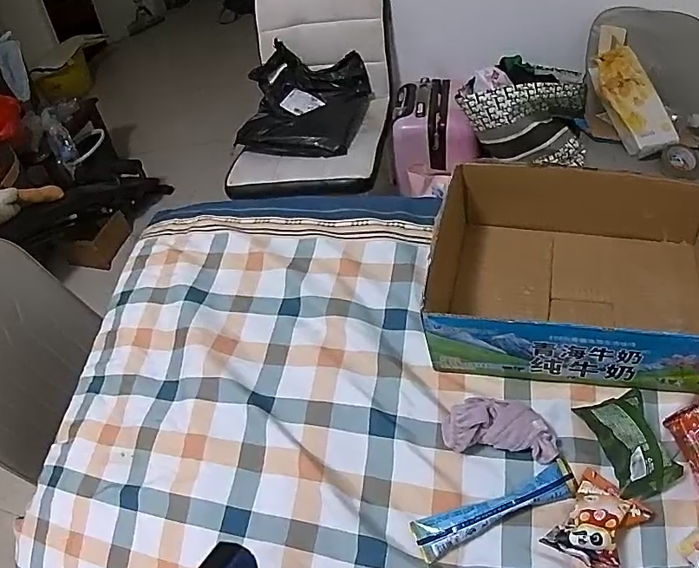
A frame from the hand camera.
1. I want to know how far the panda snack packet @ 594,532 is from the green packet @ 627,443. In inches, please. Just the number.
3.9
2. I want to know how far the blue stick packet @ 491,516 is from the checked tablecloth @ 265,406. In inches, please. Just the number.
10.8
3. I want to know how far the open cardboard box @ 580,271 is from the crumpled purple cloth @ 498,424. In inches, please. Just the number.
9.8
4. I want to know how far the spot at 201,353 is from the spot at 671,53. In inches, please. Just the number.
53.4
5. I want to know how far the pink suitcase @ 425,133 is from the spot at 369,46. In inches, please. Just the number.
13.3
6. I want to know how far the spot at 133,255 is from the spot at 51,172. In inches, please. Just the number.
59.8
